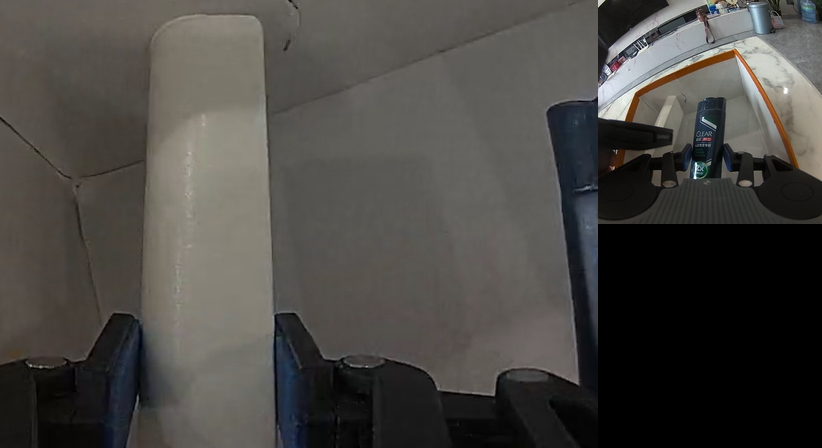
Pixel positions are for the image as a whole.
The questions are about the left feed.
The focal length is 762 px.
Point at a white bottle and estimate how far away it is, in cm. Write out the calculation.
Position in the image: (204, 202)
Opposite edges: (142, 274), (272, 274)
Apparent size = 272 - 142 = 130 px
Physical size: about 2.5 cm
Distance = focal length * physical size / apparent size = 762 * 2.5 / 130 = 14.7 cm
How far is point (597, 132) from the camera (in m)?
0.12
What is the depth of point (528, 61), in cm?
24.1
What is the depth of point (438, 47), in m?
0.24
